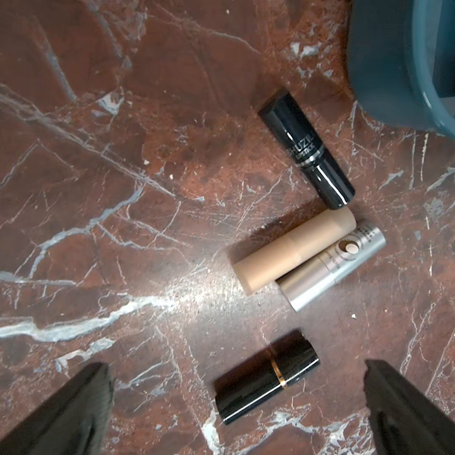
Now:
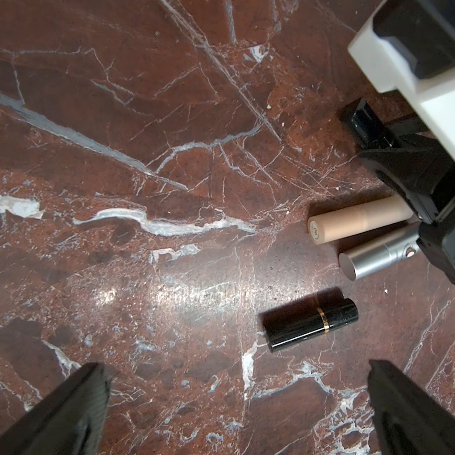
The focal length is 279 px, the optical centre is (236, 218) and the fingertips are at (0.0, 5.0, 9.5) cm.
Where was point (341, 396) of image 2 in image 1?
[328, 431]
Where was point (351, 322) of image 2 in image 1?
[313, 366]
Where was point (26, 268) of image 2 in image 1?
out of view
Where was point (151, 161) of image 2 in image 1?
[19, 267]
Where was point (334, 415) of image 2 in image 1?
[325, 450]
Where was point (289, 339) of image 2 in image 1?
[247, 403]
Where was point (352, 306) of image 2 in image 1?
[310, 350]
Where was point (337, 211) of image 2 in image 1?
[258, 251]
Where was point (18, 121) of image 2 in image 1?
out of view
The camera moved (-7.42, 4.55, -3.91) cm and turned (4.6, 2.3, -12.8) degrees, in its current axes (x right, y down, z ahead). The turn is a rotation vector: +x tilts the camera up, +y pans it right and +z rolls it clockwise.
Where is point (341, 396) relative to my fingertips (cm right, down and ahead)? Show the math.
Match in image 1: (328, 431)
Lens distortion: small
Without the rotation = (328, 431) rotated by (-4.6, -2.3, 12.8) degrees = (267, 482)
Disparity in y = 482 - 396 = 86 px
Pixels from centre = 482 - 218 = 264 px
Depth = (focal length * move down - pixels from centre * move ahead) / disparity = (279 * 4.55 - 264 * (-3.91)) / 86 = (1269.45 - (-1032.24)) / 86 = 2301.69 / 86 = 26.8 cm
Right of the camera ≈ 10.1 cm
Down from the camera ≈ 16.1 cm
Offset = (right, down, depth) - fingertips = (10.1, 16.1, 26.8) - (0.0, 5.0, 9.5) = (10.1, 11.1, 17.3) cm
If I closed now, would that point be between the fingertips? no
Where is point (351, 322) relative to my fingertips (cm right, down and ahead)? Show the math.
Match in image 1: (313, 366)
Lens distortion: small
Without the rotation = (313, 366) rotated by (-4.6, -2.3, 12.8) degrees = (266, 408)
Disparity in y = 408 - 322 = 86 px
Pixels from centre = 408 - 218 = 190 px
Depth = (focal length * move down - pixels from centre * move ahead) / disparity = (279 * 4.55 - 190 * (-3.91)) / 86 = (1269.45 - (-742.9)) / 86 = 2012.35 / 86 = 23.4 cm
Right of the camera ≈ 9.7 cm
Down from the camera ≈ 8.2 cm
Offset = (right, down, depth) - fingertips = (9.7, 8.2, 23.4) - (0.0, 5.0, 9.5) = (9.7, 3.2, 13.9) cm
If I closed now, would that point be between the fingertips? no
